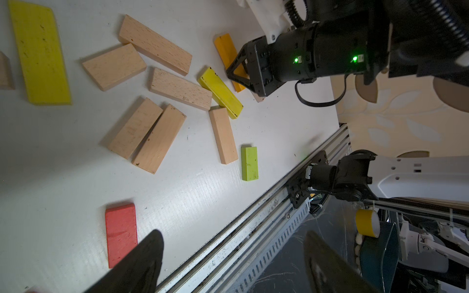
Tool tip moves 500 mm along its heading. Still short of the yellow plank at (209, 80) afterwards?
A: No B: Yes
A
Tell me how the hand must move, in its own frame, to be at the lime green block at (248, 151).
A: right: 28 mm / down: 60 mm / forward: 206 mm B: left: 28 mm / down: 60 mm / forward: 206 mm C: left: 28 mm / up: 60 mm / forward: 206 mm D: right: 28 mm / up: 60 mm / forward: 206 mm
A
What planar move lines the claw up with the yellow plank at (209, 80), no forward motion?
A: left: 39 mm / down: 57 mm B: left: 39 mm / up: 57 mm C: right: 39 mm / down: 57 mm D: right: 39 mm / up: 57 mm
B
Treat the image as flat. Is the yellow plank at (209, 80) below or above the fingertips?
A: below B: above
B
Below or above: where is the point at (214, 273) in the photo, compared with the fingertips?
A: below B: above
A
